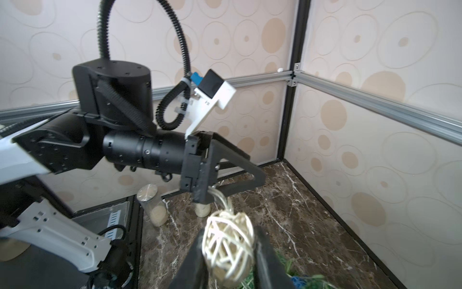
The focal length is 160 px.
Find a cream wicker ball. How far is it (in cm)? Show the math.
Pixel: (228, 246)
Edge pixels: (202, 237), (253, 239)
Size in pixels = sqrt((253 - 202)^2 + (239 - 237)^2) = 51 px
Physical size: about 2.4 cm
Depth = focal length * physical size / size in pixels = 160 * 2.4 / 51 = 7.5 cm
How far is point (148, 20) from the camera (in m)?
0.46
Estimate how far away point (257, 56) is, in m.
0.62
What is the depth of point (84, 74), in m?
0.16
